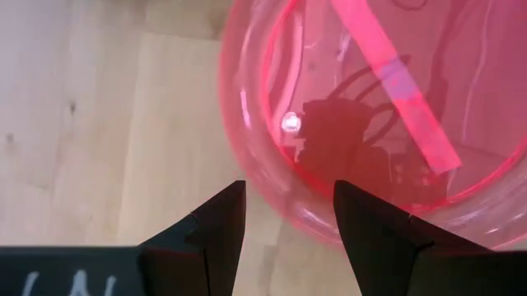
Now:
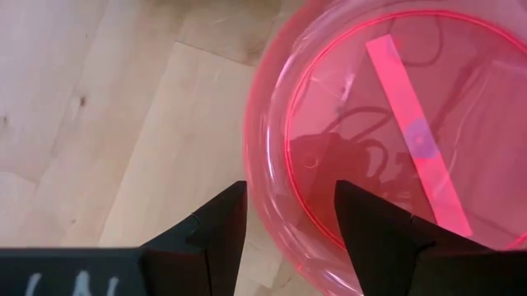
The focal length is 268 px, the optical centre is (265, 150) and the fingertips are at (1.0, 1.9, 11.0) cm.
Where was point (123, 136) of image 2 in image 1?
[115, 134]
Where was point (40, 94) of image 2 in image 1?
[34, 108]
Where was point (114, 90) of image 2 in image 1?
[97, 91]
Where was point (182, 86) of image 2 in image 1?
[157, 77]
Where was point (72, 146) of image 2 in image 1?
[74, 151]
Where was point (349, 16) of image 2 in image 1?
out of view
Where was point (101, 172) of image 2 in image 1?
[104, 171]
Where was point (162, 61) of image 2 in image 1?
[134, 53]
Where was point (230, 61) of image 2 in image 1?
[197, 40]
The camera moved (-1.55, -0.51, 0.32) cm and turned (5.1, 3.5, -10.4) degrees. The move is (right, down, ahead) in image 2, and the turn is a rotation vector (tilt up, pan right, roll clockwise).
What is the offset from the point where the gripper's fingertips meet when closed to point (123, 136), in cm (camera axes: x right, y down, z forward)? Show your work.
Same point in image 1: (115, 134)
Lens distortion: small
Corrected for the turn = (115, 134) rotated by (-5.1, -3.5, 10.4) degrees = (97, 128)
Shift in x = 97 - 123 = -26 px
Pixels from centre = 97 - 265 = -168 px
Depth = (focal length * move right - pixels from centre * move ahead) / shift = (268 * (-1.55) - (-168) * 0.32) / (-26) = (-415.4 - (-53.76)) / (-26) = -361.64 / (-26) = 13.9 cm
Right of the camera ~ -7.5 cm
Down from the camera ~ -0.8 cm
From the fingertips = (right, down, depth) - fingertips = (-7.5, -0.8, 13.9) - (1.0, 1.9, 11.0) = (-8.5, -2.7, 2.9) cm
Between the fingers? no
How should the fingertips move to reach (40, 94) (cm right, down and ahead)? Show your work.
Same point in image 1: (34, 108)
Lens distortion: small
Corrected for the turn = (34, 108) rotated by (-5.1, -3.5, 10.4) degrees = (18, 86)
Shift in x = 18 - 40 = -22 px
Pixels from centre = 18 - 265 = -247 px
Depth = (focal length * move right - pixels from centre * move ahead) / shift = (268 * (-1.55) - (-247) * 0.32) / (-22) = (-415.4 - (-79.04)) / (-22) = -336.36 / (-22) = 15.3 cm
Right of the camera ~ -13.1 cm
Down from the camera ~ -3.2 cm
From the fingertips = (right, down, depth) - fingertips = (-13.1, -3.2, 15.3) - (1.0, 1.9, 11.0) = (-14.1, -5.1, 4.3) cm
Between the fingers? no
